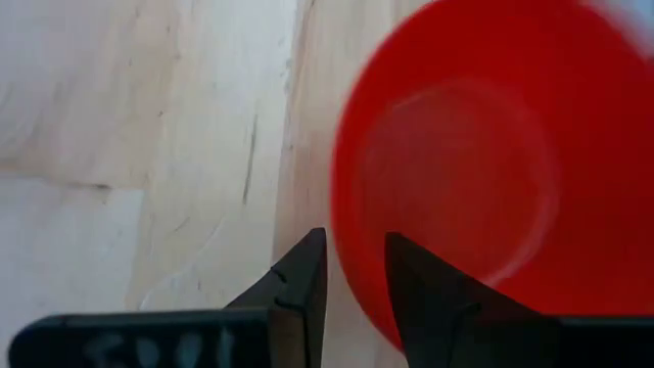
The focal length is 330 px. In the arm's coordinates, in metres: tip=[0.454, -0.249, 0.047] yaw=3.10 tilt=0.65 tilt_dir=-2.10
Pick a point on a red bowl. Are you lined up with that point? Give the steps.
Red bowl: pixel (494, 149)
Going straight down, the gripper lands at: (343, 246)
Offset right in the image ≈ 0.064 m
Offset up in the image ≈ 0.041 m
Image right, in the arm's axes = (cos(yaw), sin(yaw)) = (cos(3.10), sin(3.10)) = (-0.999, 0.042)
Image up, in the arm's axes = (-sin(yaw), cos(yaw)) = (-0.042, -0.999)
Move = offset right * image right + offset up * image up = 0.064 * (-0.999, 0.042) + 0.041 * (-0.042, -0.999) = (-0.066, -0.038) m
Target = tip + move = (0.454, -0.249) + (-0.066, -0.038) = (0.388, -0.287) m
Distance to move = sqrt((-0.066)^2 + (-0.038)^2) = 0.076 m
Lined up (within 0.02 m)? 0.076 >= 0.02, so no
